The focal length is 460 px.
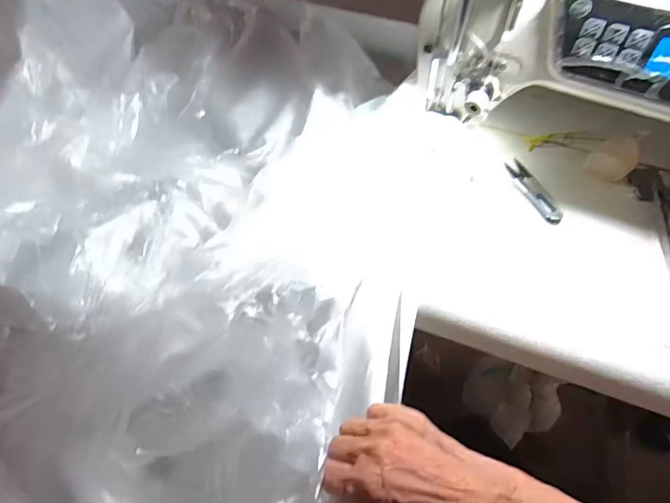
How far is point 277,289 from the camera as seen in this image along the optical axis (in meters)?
0.339

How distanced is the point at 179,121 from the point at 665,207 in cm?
49.5

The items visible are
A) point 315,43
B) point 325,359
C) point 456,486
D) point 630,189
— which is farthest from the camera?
point 315,43

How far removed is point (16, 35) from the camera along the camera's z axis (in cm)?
35.3

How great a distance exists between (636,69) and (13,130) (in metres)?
0.463

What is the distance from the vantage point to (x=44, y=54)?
367 millimetres

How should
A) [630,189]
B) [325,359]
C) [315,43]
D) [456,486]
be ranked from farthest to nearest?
[315,43] → [630,189] → [325,359] → [456,486]

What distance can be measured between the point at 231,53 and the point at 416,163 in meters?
0.245

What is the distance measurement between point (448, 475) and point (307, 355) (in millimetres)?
121

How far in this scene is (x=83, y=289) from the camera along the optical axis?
0.345 meters

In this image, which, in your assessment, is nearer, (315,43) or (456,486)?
(456,486)

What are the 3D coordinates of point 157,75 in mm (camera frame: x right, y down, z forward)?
(-182, -179, 469)

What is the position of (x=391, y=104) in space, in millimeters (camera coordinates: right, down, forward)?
(61, -160, 501)

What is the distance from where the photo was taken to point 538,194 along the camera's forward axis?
0.475 meters

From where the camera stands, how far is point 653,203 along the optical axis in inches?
18.36

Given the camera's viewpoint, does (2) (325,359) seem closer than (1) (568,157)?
Yes

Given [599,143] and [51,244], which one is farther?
[599,143]

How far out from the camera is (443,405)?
0.827m

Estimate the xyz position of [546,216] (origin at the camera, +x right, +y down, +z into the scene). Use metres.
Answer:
(0.209, -0.034, 0.457)

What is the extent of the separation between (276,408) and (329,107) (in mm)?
293

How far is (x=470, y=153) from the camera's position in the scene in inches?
20.14

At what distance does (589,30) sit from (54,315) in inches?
17.25

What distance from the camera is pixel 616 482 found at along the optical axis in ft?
2.834
